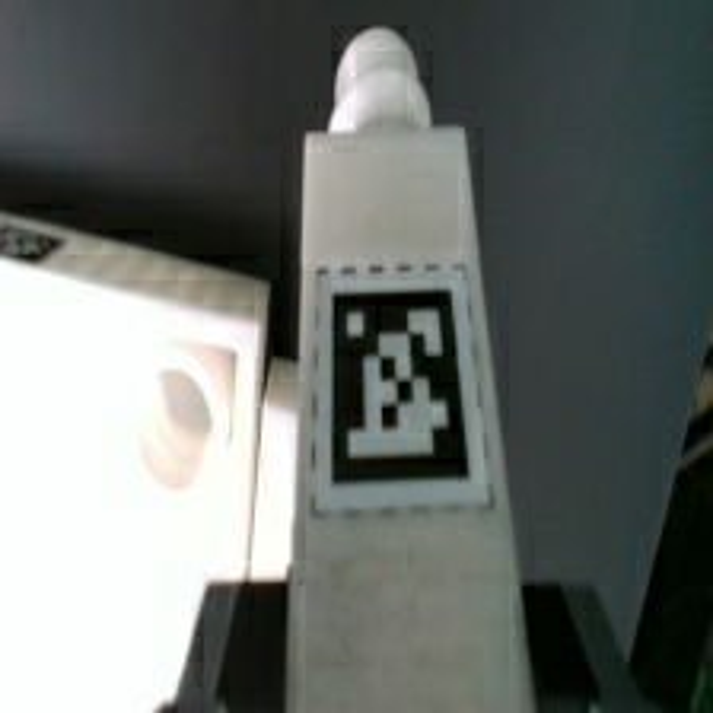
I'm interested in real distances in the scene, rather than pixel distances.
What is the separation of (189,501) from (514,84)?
152 mm

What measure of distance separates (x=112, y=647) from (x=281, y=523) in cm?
8.9

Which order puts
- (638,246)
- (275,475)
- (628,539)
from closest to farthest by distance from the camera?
(275,475), (638,246), (628,539)

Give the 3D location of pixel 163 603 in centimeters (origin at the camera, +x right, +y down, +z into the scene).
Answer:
(-8.1, 5.8, 20.6)

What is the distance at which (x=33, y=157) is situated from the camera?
177 millimetres

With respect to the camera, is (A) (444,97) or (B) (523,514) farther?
(B) (523,514)

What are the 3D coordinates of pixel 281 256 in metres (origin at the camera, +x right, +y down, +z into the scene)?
(-0.030, -0.020, 0.188)

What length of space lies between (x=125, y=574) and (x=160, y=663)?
0.088ft

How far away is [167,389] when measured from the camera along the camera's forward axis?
0.19 metres

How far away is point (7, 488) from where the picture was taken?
0.19 metres

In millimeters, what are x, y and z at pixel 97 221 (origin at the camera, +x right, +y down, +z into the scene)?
(-95, -26, 182)

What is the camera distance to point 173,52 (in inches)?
6.89

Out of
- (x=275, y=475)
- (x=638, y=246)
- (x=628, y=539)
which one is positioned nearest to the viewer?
(x=275, y=475)

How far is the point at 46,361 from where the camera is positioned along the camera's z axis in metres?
0.18

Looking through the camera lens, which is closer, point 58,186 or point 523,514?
point 58,186

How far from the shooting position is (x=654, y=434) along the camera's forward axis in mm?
209

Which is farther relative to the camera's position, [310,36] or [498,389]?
[498,389]

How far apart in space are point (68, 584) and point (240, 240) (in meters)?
0.10

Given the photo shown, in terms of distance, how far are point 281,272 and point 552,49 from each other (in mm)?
109

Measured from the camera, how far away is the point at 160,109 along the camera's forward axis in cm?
17.7

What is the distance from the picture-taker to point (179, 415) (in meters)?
0.19

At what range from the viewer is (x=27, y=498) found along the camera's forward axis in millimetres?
192

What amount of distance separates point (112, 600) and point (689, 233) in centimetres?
24.2
